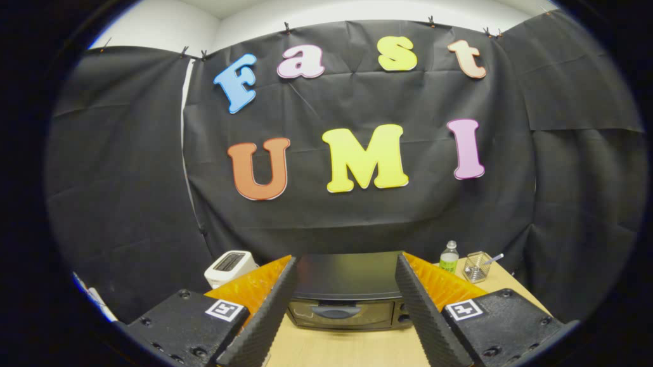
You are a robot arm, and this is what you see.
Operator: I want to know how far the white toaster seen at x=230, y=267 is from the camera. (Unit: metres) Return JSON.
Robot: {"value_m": 0.583}
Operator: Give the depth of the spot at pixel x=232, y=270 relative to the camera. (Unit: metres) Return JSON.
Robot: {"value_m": 0.558}
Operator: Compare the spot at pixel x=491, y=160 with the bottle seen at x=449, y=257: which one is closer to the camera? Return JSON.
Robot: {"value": "bottle seen at x=449, y=257"}
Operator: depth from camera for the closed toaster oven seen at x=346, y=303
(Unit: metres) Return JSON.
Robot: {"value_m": 0.372}
